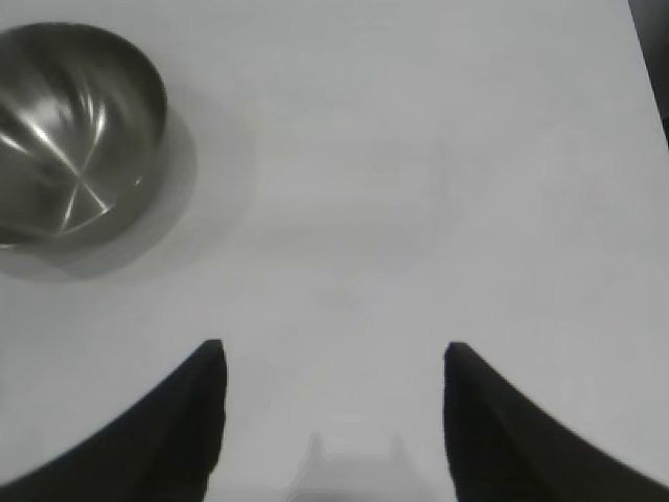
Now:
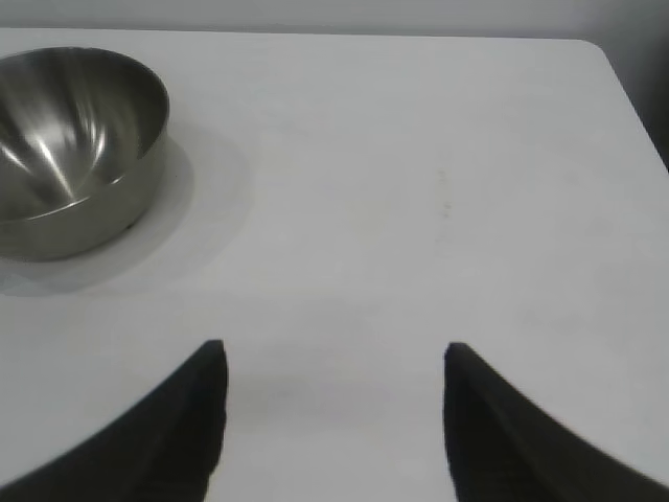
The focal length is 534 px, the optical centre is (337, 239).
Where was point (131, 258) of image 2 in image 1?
[146, 246]
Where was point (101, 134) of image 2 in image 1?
[100, 109]
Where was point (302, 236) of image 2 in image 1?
[303, 221]
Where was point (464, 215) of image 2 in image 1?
[456, 197]
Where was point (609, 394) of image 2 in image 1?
[567, 378]
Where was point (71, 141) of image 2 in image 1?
[68, 119]
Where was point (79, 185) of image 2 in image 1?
[84, 164]
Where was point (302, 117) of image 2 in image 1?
[299, 77]
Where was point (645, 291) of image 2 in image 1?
[613, 278]
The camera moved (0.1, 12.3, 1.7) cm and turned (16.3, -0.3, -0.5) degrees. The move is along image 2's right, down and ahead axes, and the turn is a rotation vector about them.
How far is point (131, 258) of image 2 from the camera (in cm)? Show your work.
In image 1: (146, 246)
Lens distortion: small
Without the rotation = (146, 246) rotated by (-16.3, 0.3, 0.5) degrees = (140, 401)
Shift in y = 401 − 258 = 143 px
Pixels from centre = 401 − 239 = 162 px
Depth = (focal length × move down − pixels from centre × move ahead) ÷ shift = (534 × 12.3 − 162 × 1.7) ÷ 143 = (6568.2 − 275.4) ÷ 143 = 6292.8 ÷ 143 = 44.0 cm
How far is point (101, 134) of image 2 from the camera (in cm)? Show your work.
In image 1: (100, 109)
Lens distortion: small
Without the rotation = (100, 109) rotated by (-16.3, 0.3, 0.5) degrees = (110, 262)
Shift in y = 262 − 134 = 128 px
Pixels from centre = 262 − 239 = 23 px
Depth = (focal length × move down − pixels from centre × move ahead) ÷ shift = (534 × 12.3 − 23 × 1.7) ÷ 128 = (6568.2 − 39.1) ÷ 128 = 6529.1 ÷ 128 = 51.0 cm
